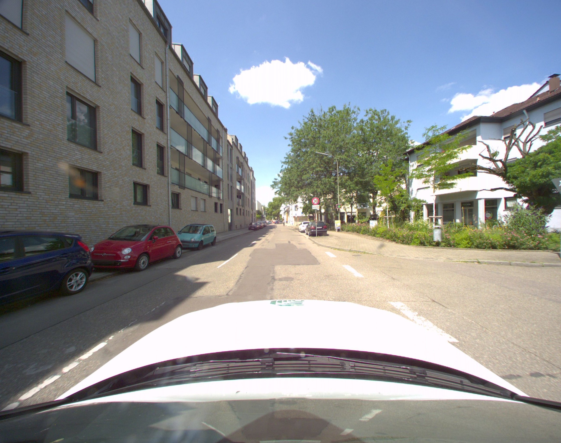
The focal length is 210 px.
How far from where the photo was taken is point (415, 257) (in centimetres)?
820

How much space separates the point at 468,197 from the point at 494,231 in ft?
37.7

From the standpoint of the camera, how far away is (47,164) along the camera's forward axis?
285 inches

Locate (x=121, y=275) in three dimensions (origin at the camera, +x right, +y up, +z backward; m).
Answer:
(-4.99, -1.68, -6.44)

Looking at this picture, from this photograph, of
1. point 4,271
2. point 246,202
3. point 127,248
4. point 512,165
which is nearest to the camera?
point 4,271

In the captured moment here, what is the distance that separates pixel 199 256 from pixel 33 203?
5530mm

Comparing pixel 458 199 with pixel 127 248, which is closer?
pixel 127 248

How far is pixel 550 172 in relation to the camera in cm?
857

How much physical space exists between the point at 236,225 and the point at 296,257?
28.2 m

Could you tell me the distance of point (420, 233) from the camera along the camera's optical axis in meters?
11.1

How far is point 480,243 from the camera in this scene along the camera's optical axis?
898 cm

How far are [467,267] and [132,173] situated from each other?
49.6 feet

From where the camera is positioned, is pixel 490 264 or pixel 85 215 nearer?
pixel 490 264

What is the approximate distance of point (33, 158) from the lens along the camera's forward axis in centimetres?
683

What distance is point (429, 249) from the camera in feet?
31.8

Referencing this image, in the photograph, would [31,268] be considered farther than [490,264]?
No

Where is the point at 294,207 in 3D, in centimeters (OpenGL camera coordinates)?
(307, 374, -6321)

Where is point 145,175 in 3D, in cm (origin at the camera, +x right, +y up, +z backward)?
(-814, 260, -1234)

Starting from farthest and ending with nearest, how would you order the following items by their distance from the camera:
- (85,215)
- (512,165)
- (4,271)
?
(512,165)
(85,215)
(4,271)

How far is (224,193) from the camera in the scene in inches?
1106

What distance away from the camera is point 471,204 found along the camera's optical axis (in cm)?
2567

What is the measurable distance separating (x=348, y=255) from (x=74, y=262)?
8487 mm

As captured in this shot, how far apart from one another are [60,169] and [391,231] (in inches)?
658
